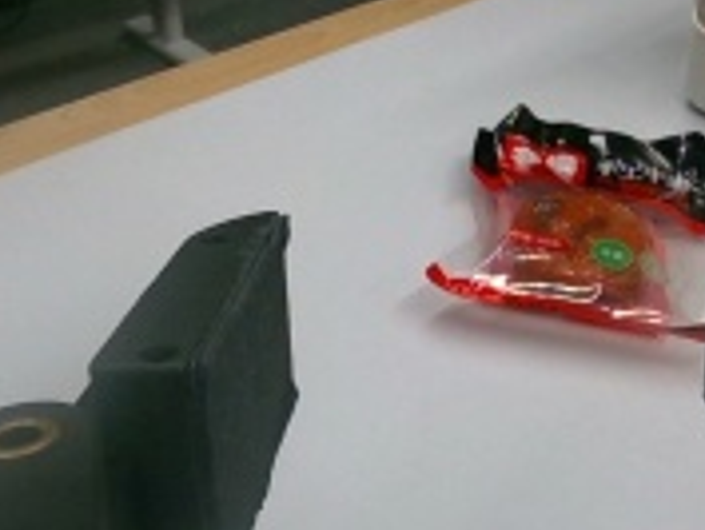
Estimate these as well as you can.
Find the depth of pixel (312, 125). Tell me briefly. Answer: The z-distance from the camera to pixel (312, 125) is 46.2 cm.
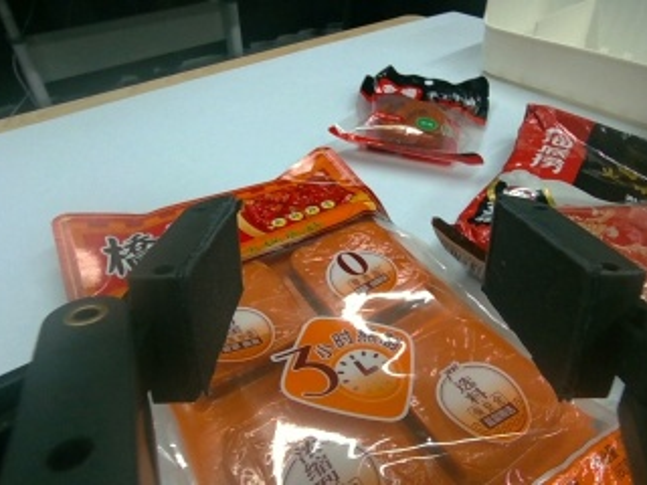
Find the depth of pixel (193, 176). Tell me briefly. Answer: The z-distance from the camera to pixel (193, 176) is 32.0 cm.
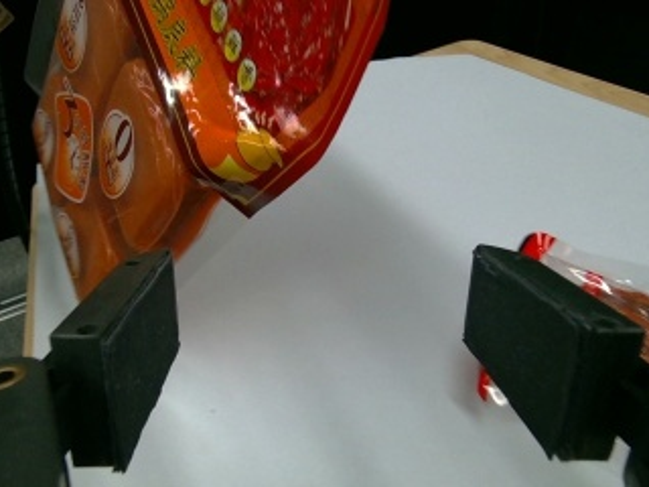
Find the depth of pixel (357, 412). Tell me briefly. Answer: The z-distance from the camera to pixel (357, 412) is 21.6 cm.
